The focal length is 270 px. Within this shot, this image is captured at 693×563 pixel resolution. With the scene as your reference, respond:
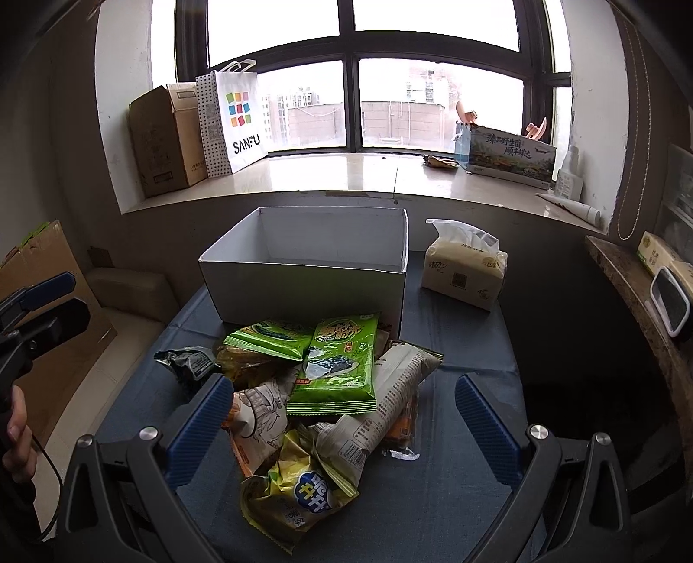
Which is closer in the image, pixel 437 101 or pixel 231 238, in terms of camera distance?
pixel 231 238

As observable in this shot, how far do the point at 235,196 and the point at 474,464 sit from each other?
67.6 centimetres

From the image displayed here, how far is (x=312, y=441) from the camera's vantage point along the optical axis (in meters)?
0.204

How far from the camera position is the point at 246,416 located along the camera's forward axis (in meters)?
0.195

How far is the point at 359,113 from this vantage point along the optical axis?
0.841 m

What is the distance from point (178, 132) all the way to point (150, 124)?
5.50 inches

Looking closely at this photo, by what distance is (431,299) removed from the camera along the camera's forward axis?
0.433 meters

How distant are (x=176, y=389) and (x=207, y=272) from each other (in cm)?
17.8

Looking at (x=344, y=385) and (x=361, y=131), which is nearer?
(x=344, y=385)

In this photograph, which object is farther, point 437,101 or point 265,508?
point 437,101

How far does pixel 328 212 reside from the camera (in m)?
0.475

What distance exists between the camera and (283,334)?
0.971ft

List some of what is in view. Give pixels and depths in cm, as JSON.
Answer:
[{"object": "newsprint-patterned paper-wrapped roll", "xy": [390, 389], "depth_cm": 23.1}, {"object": "dark blue cloth-covered table", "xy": [455, 346], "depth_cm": 35.3}, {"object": "white open cardboard box", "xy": [302, 277], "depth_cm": 32.2}, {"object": "soft cream tissue pack", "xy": [463, 269], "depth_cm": 38.8}, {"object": "yellow crinkled chip bag", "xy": [294, 489], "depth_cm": 17.0}]

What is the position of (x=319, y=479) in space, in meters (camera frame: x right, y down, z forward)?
(-0.019, 0.149, 0.185)

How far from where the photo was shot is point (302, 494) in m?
0.170

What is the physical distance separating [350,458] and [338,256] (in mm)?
398

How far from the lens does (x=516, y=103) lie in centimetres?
65.4

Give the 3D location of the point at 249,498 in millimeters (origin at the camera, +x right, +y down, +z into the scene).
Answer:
(-78, 169, 169)
